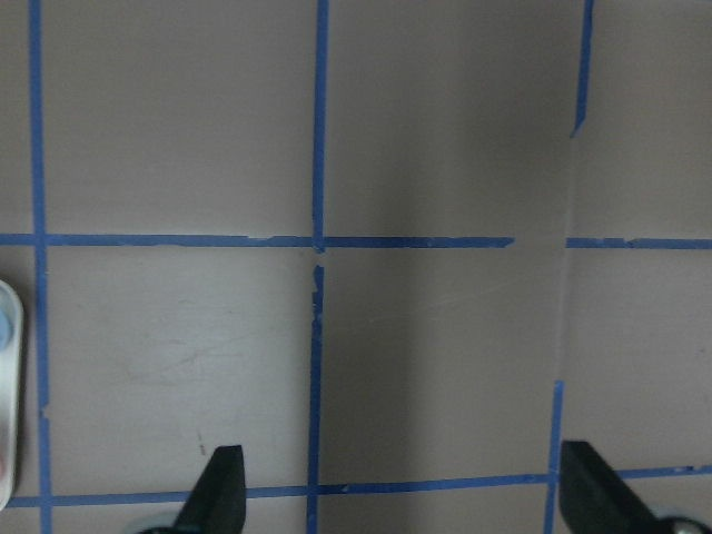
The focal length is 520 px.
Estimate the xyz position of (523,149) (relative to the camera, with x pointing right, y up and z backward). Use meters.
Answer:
(0.153, 0.112, -0.482)

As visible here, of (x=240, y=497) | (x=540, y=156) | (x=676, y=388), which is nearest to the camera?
(x=240, y=497)

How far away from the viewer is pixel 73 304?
453 mm

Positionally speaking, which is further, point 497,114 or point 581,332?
point 581,332

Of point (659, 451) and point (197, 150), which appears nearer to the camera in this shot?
point (197, 150)

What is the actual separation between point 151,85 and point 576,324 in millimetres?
450

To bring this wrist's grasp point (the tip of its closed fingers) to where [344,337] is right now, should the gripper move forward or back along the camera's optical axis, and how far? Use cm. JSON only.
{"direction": "forward", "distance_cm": 32.2}

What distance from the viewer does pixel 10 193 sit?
438 mm

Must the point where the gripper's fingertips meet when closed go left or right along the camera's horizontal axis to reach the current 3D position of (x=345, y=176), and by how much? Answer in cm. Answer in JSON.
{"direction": "left", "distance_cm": 2.5}

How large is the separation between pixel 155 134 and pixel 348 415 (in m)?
0.309

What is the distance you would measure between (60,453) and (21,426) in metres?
0.041

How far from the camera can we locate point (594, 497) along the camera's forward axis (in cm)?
12.3

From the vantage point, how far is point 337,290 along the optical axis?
1.565ft

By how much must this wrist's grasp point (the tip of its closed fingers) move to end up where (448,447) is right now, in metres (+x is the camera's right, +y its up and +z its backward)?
(0.075, -0.118, -0.345)

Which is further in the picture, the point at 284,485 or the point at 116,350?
the point at 284,485

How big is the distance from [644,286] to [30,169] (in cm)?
57.6

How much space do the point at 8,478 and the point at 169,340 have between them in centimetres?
18.5

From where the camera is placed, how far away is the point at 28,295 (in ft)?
1.470

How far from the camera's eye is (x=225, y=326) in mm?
469

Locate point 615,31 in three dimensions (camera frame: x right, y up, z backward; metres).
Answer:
(0.240, 0.222, -0.480)

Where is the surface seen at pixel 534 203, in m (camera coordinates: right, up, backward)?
(0.166, 0.063, -0.489)

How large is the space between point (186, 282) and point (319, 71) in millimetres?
221

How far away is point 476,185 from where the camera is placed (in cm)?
48.1

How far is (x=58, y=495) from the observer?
0.469 meters

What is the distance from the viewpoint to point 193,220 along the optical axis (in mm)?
457

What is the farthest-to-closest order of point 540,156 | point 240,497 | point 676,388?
point 676,388
point 540,156
point 240,497

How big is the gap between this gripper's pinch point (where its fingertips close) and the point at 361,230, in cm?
32.7
